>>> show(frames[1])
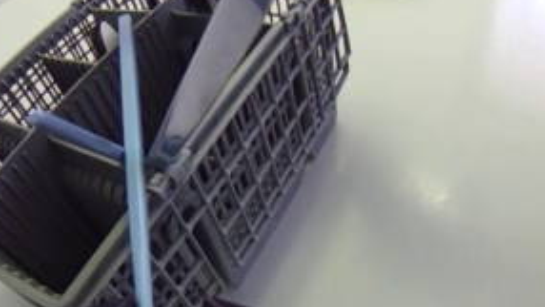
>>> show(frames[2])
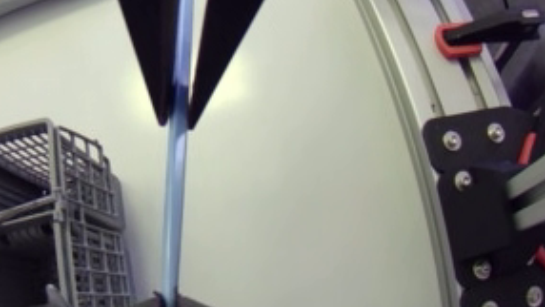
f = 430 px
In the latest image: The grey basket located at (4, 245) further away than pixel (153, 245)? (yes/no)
No.

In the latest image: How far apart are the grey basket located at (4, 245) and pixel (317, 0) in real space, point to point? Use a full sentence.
Going straight from the grey basket located at (4, 245) to pixel (317, 0) covers 34.1 centimeters.

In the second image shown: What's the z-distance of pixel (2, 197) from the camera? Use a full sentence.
The picture puts pixel (2, 197) at a depth of 26.6 centimeters.

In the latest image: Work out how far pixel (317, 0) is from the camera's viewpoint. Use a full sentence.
Pixel (317, 0) has a depth from the camera of 39.7 centimeters.

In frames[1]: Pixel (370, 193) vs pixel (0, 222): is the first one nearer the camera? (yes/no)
No.

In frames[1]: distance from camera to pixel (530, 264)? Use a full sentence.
From the lens, pixel (530, 264) is about 22.0 centimeters away.

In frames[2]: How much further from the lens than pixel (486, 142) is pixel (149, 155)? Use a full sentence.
Along the optical axis, pixel (149, 155) lies beyond pixel (486, 142) by 6.0 centimeters.

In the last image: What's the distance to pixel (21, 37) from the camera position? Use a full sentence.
Looking through the camera, pixel (21, 37) is about 41.2 centimeters away.

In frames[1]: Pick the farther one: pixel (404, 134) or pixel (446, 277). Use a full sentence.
For pixel (404, 134) versus pixel (446, 277), the deeper object is pixel (404, 134).

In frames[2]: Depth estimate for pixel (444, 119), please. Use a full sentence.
Pixel (444, 119) sits 30.2 centimeters from the camera.

